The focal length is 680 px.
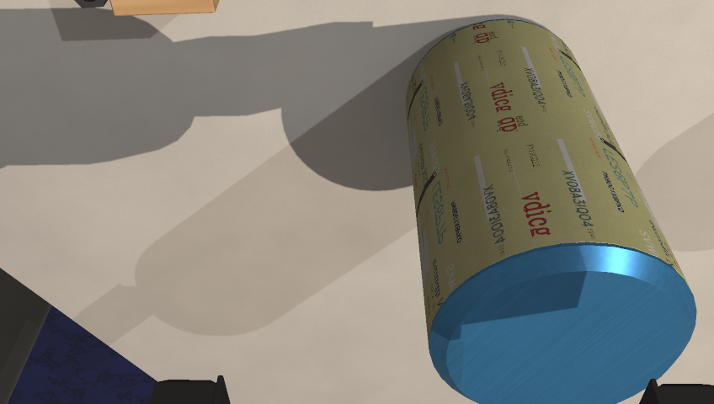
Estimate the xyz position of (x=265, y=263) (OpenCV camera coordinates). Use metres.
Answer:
(-0.043, 0.029, 0.322)

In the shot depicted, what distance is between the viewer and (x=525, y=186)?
16.9 centimetres

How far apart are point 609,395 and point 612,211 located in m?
0.053

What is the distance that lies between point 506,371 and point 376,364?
0.205 m

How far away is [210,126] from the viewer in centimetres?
27.2

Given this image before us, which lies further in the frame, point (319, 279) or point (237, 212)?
point (319, 279)

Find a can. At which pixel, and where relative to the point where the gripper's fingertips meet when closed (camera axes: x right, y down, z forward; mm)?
(535, 228), offset (27, -32, 30)

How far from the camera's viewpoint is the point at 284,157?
0.926ft

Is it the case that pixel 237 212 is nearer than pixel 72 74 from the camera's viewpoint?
No

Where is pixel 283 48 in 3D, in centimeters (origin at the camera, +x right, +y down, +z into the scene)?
(-2.7, -5.6, 25.0)

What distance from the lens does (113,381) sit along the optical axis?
1.519 metres

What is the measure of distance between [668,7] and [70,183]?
0.246m

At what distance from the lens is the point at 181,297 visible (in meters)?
0.338

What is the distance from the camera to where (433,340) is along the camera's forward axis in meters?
0.171

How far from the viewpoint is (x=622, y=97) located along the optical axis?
26.3 centimetres

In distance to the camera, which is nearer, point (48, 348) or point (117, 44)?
point (117, 44)

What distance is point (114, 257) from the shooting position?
0.320 m

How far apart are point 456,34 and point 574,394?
0.126 meters
